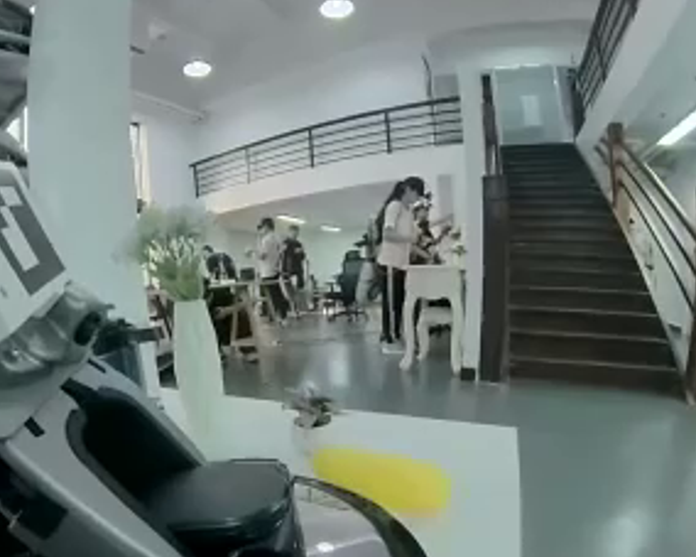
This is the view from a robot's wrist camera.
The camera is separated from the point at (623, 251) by 318.4 cm.
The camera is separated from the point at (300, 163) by 742.5 cm.
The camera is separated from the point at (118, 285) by 100.7 cm.
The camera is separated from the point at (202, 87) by 765.7 cm.
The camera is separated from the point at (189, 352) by 52.6 cm.
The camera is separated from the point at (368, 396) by 229.5 cm.
